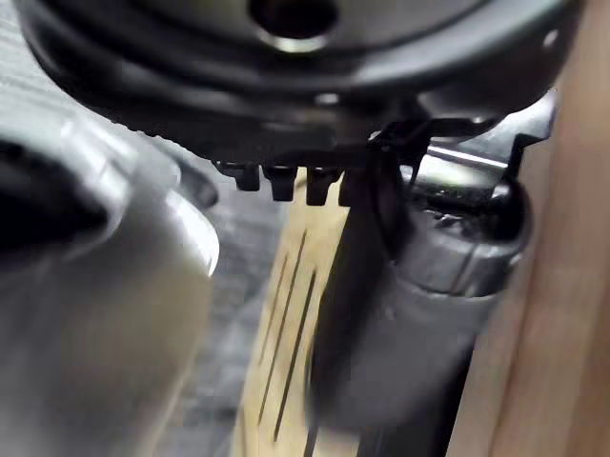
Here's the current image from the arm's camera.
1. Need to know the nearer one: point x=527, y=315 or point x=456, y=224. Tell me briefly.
Point x=456, y=224 sits closer.
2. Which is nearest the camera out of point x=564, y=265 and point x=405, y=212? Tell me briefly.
It's point x=405, y=212.
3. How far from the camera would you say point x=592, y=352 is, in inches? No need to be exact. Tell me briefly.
Close to 3 in.
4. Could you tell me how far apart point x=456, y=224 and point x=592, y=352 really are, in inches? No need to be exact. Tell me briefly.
Estimated: 2 in.
